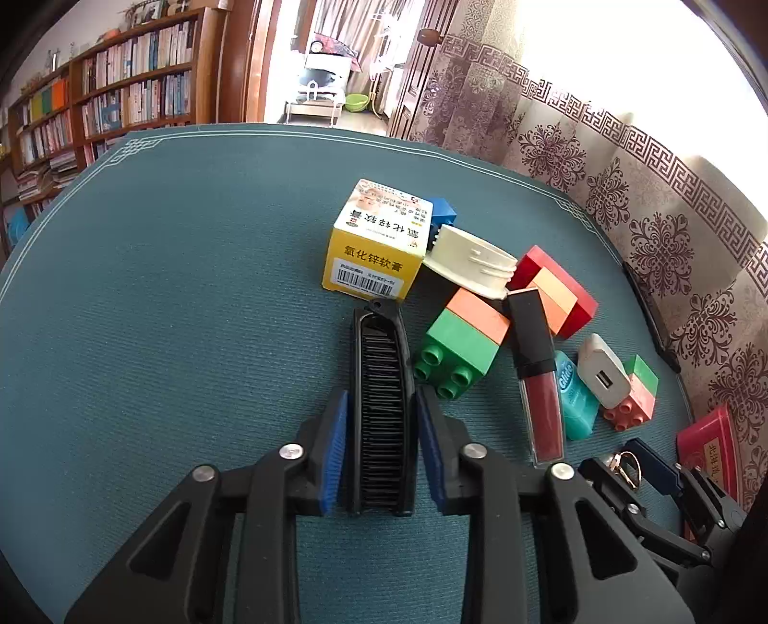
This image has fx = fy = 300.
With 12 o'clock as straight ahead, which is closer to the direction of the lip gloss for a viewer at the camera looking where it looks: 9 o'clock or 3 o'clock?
3 o'clock
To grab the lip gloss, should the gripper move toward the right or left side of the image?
right
